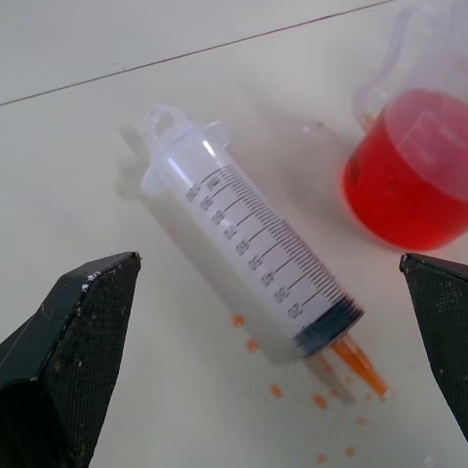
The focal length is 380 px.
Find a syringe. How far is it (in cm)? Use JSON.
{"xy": [299, 314], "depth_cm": 17.5}
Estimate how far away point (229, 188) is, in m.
0.193
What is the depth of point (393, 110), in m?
0.201
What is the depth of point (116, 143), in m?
0.223
